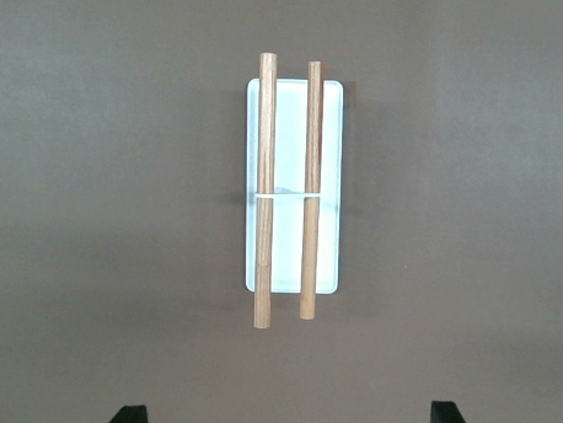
**Question:** I want to know how far the spot at [7, 353] is from the camera. In inches, please. Tell me briefly.
**Answer:** Roughly 23.1 inches.

**Question:** Let me know the depth of the spot at [468, 32]. In inches, please. Tell me briefly.
**Answer:** I'd say 20.4 inches.

**Question:** Tell me if the spot at [240, 359] is beyond 10 inches from the camera.
**Answer:** yep

**Question:** Could you estimate how far the spot at [43, 144] is from the camera? In inches, please. Tell me briefly.
**Answer:** 22.2 inches.

**Question:** What's the depth of the spot at [384, 155] in this frame? In inches, please. Tell me briefly.
**Answer:** 21.1 inches.

**Question:** How far is the spot at [236, 172] from me, looking through this camera? In inches, please. Tell me briefly.
**Answer:** The spot at [236, 172] sits about 21.7 inches away.

**Question:** Work out how far the spot at [26, 314] is from the camera's viewpoint. In inches, please. Tell me briefly.
**Answer:** Maybe 22.9 inches.

